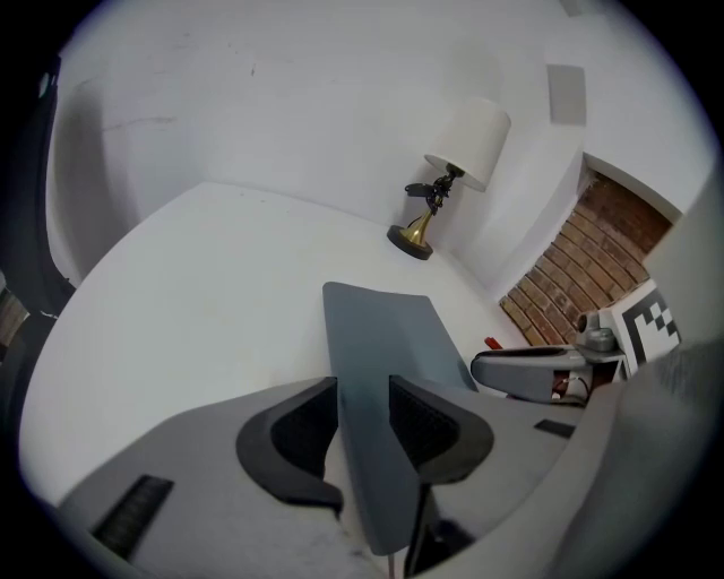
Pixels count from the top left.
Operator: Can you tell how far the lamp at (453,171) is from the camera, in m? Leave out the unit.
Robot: 0.318
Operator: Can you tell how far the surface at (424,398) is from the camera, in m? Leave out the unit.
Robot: 0.071
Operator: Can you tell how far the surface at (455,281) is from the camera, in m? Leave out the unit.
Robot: 0.414
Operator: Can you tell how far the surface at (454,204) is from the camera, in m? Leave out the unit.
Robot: 0.497
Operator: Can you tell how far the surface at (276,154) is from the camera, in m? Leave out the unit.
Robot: 0.299
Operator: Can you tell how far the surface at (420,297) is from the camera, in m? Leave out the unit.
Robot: 0.266
